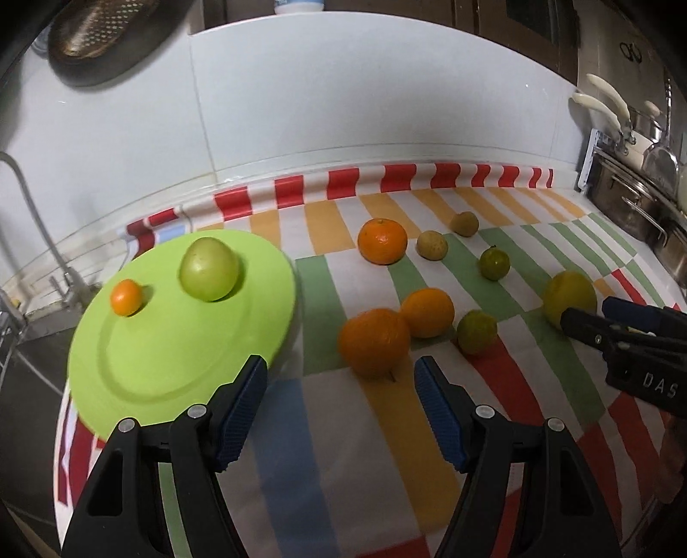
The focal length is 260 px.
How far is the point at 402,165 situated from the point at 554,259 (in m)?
0.219

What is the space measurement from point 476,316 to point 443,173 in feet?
0.830

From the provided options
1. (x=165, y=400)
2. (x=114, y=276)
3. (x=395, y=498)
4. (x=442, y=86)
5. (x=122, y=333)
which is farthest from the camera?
(x=442, y=86)

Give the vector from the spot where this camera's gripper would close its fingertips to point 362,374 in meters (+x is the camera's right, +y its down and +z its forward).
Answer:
(0.013, 0.012, 0.013)

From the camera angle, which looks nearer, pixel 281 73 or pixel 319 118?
pixel 281 73

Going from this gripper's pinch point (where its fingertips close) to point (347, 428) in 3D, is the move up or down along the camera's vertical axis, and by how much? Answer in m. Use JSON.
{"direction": "down", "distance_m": 0.039}

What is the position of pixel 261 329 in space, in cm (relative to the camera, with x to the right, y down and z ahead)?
(-5.0, 2.4, 16.2)

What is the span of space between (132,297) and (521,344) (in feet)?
1.027

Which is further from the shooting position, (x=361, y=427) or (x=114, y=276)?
(x=114, y=276)

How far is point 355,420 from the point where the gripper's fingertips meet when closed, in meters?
0.037

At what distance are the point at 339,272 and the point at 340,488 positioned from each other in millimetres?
161

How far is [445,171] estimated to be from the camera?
1.033ft

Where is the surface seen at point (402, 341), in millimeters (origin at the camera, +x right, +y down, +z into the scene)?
(33, 27, 138)

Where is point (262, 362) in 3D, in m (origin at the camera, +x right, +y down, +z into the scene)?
(-0.034, 0.031, 0.109)

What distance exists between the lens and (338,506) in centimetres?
9.8

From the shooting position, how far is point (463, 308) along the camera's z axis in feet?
0.604

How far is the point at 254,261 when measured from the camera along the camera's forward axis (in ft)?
0.699

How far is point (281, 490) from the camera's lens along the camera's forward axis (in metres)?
0.104

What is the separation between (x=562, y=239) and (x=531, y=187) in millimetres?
177

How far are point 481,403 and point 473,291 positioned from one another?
0.096 metres

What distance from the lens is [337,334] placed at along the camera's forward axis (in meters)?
0.175

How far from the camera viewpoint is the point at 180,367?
0.498 feet

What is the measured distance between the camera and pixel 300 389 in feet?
0.482

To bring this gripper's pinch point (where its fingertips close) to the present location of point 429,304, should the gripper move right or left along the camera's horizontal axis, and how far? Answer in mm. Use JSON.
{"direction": "right", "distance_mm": 55}

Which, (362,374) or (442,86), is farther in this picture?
(442,86)

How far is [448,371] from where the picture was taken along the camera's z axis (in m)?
0.149

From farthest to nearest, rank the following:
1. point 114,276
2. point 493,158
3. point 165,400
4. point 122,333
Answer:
point 493,158 > point 114,276 > point 122,333 > point 165,400
